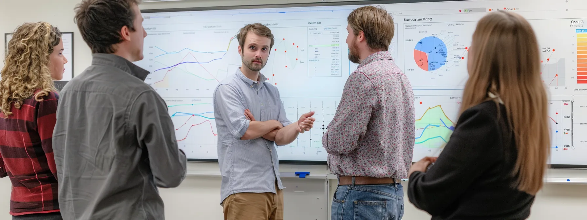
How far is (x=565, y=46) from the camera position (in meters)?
2.57

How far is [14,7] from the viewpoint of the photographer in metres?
3.24

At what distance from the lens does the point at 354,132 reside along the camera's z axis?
5.37 feet

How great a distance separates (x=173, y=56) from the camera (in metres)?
2.98

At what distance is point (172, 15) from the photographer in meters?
2.97

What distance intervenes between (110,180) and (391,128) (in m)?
1.15

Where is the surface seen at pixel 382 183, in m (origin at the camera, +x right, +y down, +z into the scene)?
(0.40, 0.33, 1.71)

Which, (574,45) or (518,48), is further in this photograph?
(574,45)

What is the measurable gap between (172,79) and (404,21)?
5.97ft

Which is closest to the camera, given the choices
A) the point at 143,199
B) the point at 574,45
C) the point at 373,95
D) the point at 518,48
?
the point at 518,48

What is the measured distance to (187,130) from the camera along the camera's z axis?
9.80ft

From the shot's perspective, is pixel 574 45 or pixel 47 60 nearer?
pixel 47 60

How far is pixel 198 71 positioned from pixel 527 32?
2364 millimetres

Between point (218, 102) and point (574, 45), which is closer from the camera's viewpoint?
point (218, 102)

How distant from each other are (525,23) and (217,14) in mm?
2288

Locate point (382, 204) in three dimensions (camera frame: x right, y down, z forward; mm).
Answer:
(399, 424, 1690)

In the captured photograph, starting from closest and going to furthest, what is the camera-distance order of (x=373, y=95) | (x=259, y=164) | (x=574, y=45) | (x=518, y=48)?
(x=518, y=48) → (x=373, y=95) → (x=259, y=164) → (x=574, y=45)

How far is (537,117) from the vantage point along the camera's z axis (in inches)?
39.8

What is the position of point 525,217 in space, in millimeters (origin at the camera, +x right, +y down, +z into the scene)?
(686, 317, 1111)

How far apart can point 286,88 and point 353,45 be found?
3.43 ft

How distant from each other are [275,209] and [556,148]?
1987mm

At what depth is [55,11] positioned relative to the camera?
10.5ft

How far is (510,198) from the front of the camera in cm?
104
